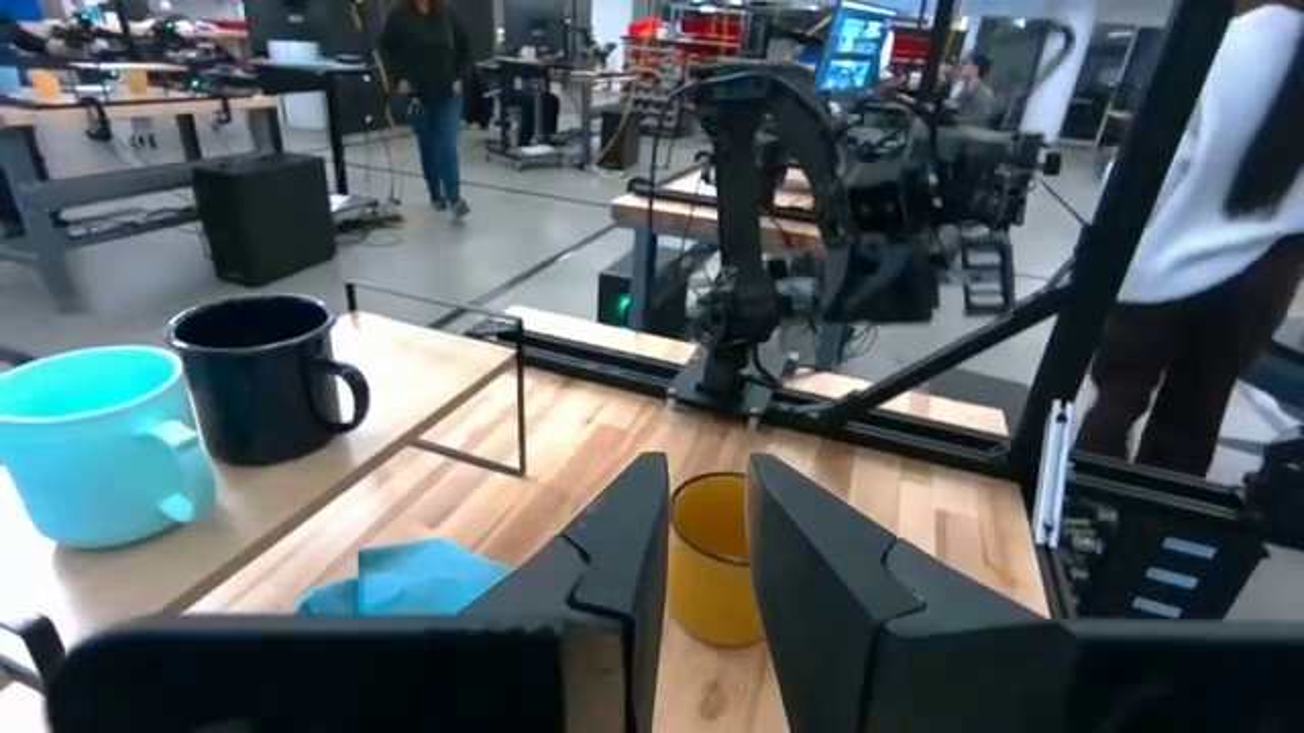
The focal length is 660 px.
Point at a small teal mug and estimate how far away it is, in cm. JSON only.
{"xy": [92, 442], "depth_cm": 32.7}
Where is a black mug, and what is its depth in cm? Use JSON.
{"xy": [259, 377], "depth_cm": 41.3}
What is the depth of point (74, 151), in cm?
322.4
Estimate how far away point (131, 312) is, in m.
3.00
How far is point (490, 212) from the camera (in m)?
4.71
